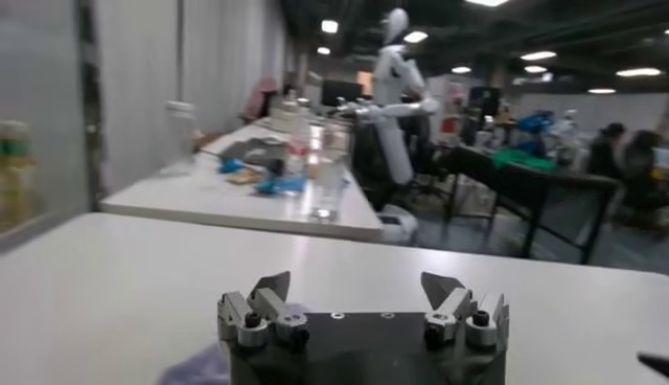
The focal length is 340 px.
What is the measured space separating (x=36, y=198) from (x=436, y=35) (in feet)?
17.57

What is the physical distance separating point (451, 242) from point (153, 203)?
261.2cm

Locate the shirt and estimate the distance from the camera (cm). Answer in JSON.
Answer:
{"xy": [205, 365], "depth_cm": 33.0}

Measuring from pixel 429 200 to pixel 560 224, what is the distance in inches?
69.86

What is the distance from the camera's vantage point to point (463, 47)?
4971mm

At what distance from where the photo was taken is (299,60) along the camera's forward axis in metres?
5.29

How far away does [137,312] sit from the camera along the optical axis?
15.33 inches

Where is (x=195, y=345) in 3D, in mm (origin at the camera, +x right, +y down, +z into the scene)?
(-147, 155, 352)

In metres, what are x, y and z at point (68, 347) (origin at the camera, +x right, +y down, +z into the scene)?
(-0.260, 0.146, 0.327)

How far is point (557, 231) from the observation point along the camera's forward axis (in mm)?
2375

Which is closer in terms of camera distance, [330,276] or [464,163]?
[330,276]

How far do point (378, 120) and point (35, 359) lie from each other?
2028mm

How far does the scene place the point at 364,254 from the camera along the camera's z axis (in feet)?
2.00

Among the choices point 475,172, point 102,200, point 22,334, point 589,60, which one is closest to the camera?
point 22,334

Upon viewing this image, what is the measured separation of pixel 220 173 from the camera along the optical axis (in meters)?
1.03

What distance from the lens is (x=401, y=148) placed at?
2.30 m

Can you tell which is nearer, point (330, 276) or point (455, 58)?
point (330, 276)

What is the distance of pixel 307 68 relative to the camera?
5291mm
